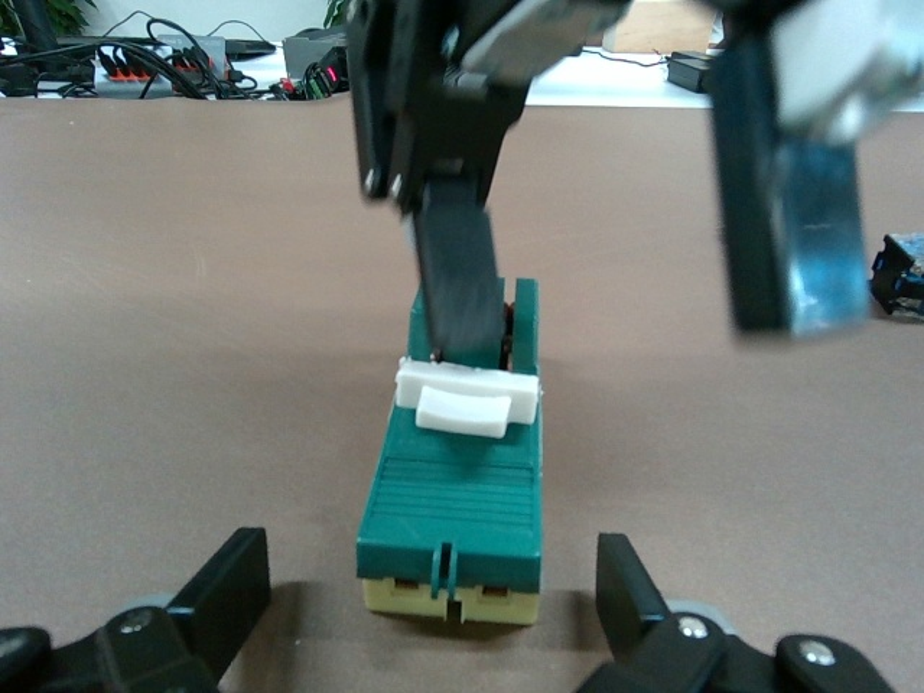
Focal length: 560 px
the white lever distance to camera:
15 centimetres
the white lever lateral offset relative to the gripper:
right by 1 centimetre
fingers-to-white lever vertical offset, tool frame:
up by 5 centimetres
